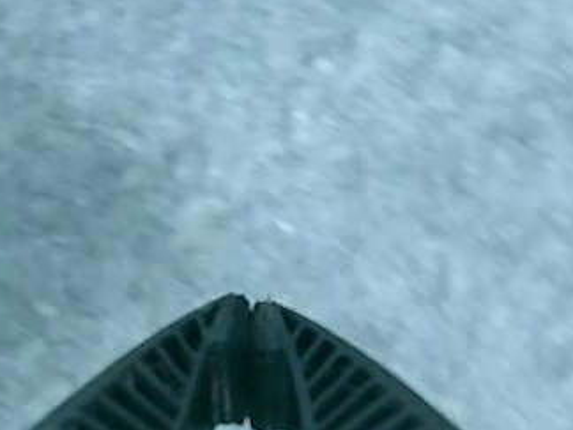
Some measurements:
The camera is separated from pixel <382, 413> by 0.101 metres.
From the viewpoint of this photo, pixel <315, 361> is 0.115 metres away.
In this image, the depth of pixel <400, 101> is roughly 0.187 metres.
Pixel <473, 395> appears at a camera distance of 0.192 metres.
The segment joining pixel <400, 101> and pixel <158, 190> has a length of 0.063 metres.
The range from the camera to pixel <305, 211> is 0.193 metres.
